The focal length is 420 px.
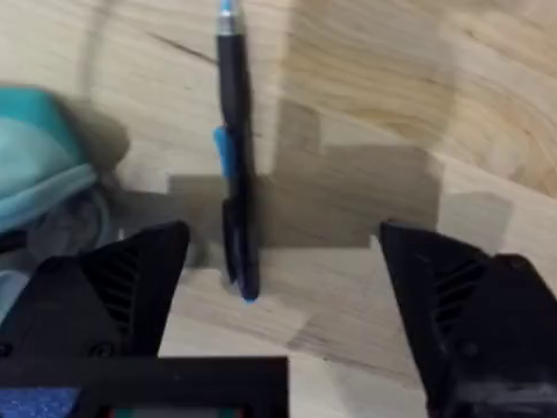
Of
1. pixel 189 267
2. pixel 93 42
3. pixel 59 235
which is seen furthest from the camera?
pixel 189 267

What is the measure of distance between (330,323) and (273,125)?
117mm

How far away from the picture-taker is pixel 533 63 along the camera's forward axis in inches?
6.64

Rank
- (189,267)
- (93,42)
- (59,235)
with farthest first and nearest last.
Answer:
(189,267)
(59,235)
(93,42)

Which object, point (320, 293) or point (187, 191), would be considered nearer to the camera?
point (187, 191)

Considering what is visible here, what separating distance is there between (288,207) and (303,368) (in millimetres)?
109

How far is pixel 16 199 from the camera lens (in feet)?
0.43

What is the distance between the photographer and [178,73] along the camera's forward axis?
0.17m

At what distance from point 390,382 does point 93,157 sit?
0.685 ft

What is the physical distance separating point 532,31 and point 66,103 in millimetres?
192

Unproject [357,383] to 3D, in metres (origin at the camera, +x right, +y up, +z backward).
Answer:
(0.048, -0.106, -0.259)

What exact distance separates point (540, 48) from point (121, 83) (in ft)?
0.56

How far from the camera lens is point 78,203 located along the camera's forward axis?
0.623ft

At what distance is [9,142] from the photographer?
14.5cm

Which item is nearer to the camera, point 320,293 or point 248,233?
point 248,233

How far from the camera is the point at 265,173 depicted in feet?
0.64

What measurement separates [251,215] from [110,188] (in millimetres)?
68

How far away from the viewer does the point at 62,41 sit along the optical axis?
17.0 centimetres

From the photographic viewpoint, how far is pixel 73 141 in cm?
17.5

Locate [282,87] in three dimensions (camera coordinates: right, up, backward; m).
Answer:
(0.002, 0.051, -0.176)

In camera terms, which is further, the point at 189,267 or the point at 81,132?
the point at 189,267

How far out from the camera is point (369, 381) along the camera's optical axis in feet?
0.84

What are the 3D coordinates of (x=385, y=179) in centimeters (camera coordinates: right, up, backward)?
(4.9, 1.4, -19.5)
